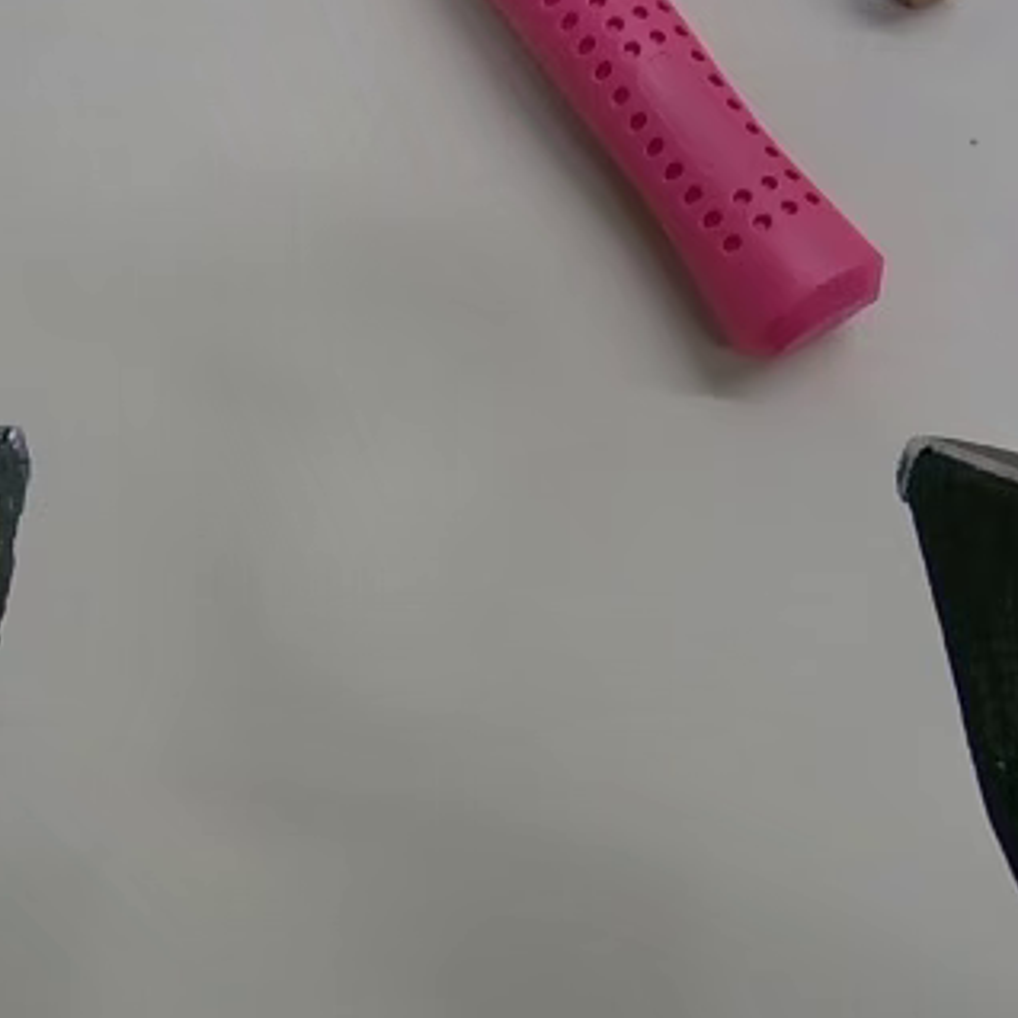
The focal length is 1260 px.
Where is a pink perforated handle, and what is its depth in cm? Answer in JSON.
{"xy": [779, 267], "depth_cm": 16.9}
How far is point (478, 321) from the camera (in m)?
0.182
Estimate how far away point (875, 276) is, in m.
0.169
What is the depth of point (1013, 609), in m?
0.083
